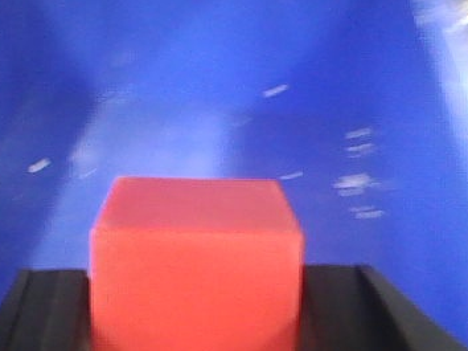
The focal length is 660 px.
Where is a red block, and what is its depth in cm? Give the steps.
Pixel: (196, 302)
Endpoints: (90, 296), (299, 304)
Span in the image = √((299 − 90)² + (304 − 296)²) = 209 px
True span ≈ 3.4 cm
Distance = focal length × true span / span in the image = 660 × 3.4 / 209 = 10.7 cm
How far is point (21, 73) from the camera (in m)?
0.573
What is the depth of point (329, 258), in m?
0.455
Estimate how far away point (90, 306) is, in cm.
10.8
